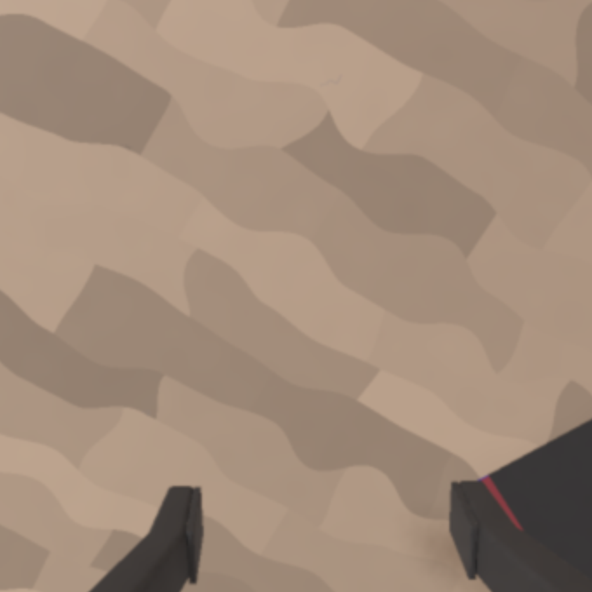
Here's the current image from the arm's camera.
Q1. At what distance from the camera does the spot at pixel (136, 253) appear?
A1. It's roughly 20.8 cm from the lens.

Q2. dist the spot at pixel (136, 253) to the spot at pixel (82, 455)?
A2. Approximately 6.2 cm.

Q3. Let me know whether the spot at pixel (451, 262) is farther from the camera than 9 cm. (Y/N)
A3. Y.

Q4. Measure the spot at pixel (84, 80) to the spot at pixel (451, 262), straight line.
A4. Around 10.5 cm.

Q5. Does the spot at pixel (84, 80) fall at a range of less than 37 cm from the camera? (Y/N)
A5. Y.

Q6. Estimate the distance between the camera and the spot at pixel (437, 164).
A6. I'd estimate 20.3 cm.

